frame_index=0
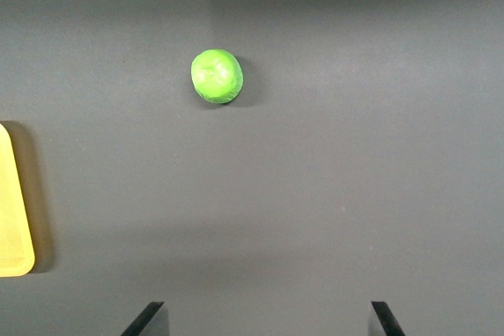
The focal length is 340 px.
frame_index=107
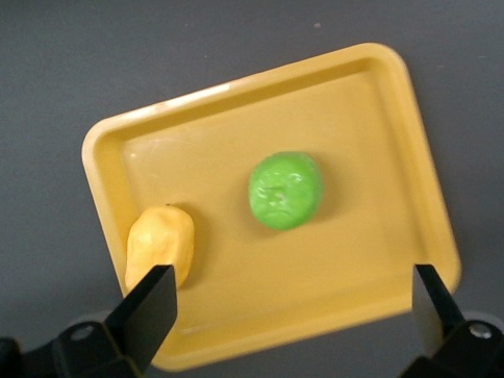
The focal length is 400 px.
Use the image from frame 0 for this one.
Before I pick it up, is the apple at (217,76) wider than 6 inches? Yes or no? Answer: no
